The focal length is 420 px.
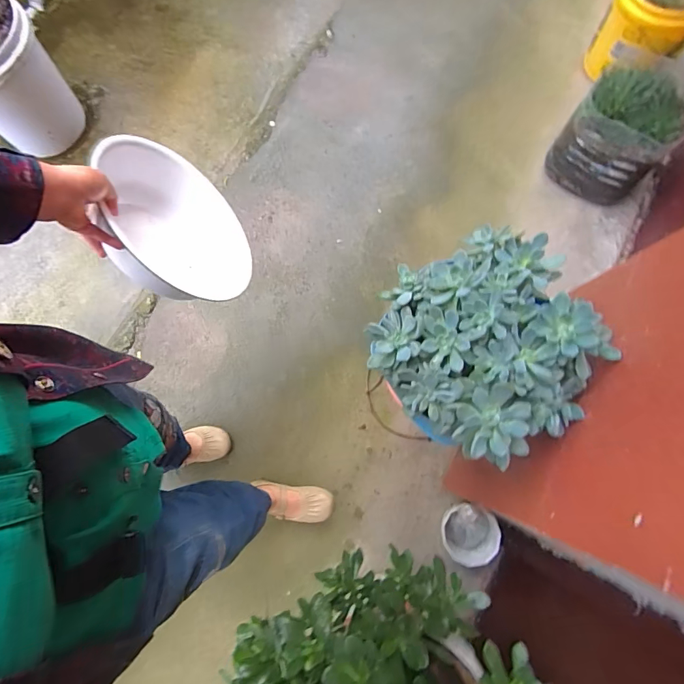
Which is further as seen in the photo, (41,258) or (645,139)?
(41,258)

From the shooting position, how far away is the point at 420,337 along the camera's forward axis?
69.1cm

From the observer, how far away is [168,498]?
0.676 meters

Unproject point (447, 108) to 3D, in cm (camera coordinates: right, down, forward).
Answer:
(35.6, -80.2, 147.4)

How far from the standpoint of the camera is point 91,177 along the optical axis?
49.5 centimetres

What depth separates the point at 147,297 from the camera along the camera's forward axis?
4.254ft

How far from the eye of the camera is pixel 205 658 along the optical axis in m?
1.072

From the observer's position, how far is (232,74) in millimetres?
1546

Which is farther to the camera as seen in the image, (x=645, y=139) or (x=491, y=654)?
(x=645, y=139)

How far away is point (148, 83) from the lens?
4.857 feet

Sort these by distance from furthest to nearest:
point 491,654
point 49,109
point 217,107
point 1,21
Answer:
point 217,107 → point 49,109 → point 1,21 → point 491,654

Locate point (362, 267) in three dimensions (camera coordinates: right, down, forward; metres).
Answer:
(0.059, -0.229, 1.312)

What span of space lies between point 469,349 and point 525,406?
0.368 feet

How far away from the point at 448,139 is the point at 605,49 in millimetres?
554

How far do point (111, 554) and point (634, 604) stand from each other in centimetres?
71.6

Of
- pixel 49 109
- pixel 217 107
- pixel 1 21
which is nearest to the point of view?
pixel 1 21

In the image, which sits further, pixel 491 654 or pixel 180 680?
pixel 180 680

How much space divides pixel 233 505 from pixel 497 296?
0.630 metres

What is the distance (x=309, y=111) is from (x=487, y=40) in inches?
29.89

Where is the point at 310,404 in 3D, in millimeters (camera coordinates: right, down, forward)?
(-95, 181, 1223)

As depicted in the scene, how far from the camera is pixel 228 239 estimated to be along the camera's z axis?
798 millimetres

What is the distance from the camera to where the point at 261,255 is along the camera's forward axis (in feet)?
4.341

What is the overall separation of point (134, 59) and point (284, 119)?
64.0cm
